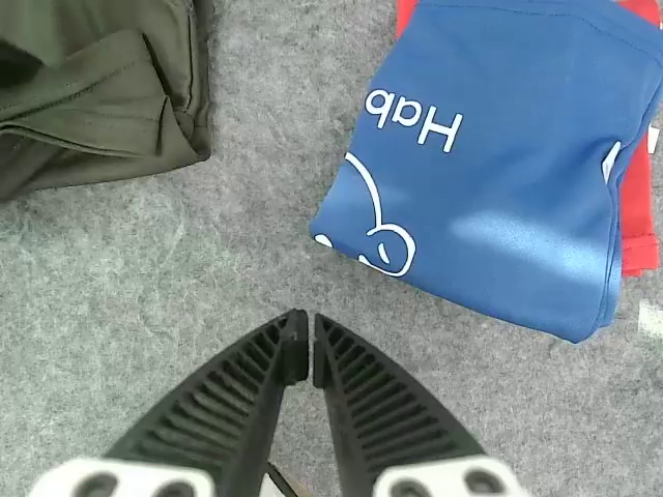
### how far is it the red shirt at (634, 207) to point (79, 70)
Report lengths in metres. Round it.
0.31 metres.

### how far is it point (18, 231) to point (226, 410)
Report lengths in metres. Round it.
0.23 metres.

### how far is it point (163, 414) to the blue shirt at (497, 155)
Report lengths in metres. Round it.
0.20 metres.

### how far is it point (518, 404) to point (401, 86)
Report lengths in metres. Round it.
0.21 metres.

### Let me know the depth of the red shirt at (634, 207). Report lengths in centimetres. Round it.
25 centimetres.

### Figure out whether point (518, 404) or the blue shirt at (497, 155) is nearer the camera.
The blue shirt at (497, 155).

